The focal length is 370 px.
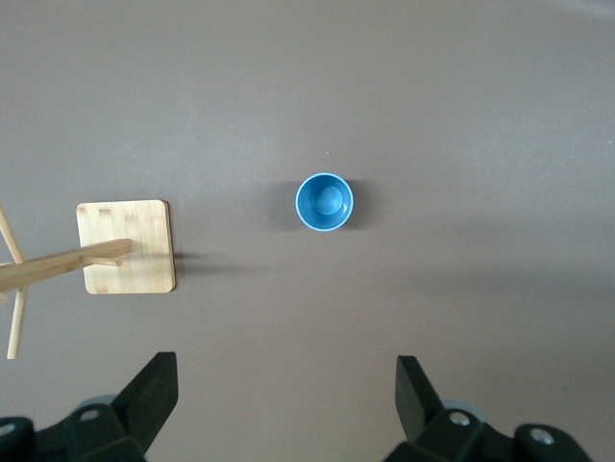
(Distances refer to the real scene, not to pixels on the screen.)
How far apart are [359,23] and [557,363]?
2.088 feet

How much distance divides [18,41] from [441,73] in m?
0.69

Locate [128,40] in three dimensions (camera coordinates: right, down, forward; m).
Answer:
(-0.298, -0.317, 0.603)

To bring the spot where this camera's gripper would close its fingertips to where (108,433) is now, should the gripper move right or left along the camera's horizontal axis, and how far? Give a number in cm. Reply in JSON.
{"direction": "left", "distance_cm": 4.2}

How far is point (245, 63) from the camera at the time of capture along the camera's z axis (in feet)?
1.94

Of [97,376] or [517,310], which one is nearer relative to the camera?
[517,310]

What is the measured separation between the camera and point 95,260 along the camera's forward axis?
51.1 cm

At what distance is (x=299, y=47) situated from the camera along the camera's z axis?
22.96 inches

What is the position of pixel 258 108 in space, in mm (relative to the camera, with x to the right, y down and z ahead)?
(-85, -204, 600)

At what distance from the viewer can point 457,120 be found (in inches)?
22.78

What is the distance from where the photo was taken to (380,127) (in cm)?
58.9

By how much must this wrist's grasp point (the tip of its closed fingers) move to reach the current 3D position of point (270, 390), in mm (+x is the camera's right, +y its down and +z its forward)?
(-61, 213, 496)

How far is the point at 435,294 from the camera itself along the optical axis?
61.5 cm

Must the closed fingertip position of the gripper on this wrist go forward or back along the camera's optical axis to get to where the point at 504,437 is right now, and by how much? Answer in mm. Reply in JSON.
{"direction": "back", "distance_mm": 59}

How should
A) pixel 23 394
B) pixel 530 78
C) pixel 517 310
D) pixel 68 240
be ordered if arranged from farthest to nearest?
1. pixel 23 394
2. pixel 68 240
3. pixel 517 310
4. pixel 530 78

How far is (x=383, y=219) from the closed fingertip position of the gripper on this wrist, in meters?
0.47

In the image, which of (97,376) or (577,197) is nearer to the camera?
(577,197)

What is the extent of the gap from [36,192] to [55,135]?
10.8 cm

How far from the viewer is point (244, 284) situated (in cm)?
63.9

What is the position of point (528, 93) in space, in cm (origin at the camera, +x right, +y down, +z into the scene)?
(33.3, -21.6, 56.6)

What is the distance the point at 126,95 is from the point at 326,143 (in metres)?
0.34

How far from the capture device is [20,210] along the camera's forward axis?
0.66 meters

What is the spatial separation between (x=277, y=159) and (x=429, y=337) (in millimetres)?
390

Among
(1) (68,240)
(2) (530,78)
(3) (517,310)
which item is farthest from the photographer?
(1) (68,240)

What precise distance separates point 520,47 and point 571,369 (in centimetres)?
52.2

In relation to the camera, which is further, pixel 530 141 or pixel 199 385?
pixel 199 385

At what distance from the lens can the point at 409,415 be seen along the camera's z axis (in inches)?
5.09
